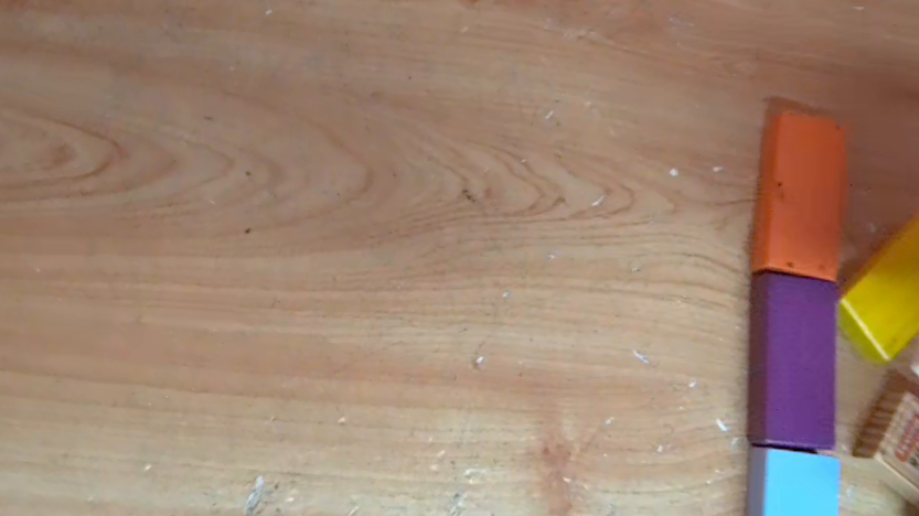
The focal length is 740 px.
> Is the magenta block @ (793, 303) narrower than 1.3 cm or not? Write 1 for yes and 0 for no.
0
> To move the yellow block @ (896, 294) onto the spot where the magenta block @ (793, 303) is, which way and how far in camera left/right, up/down and forward/back? I need it in centimetres. Count right and down and forward as positive.
-4.3, 0.3, -0.8
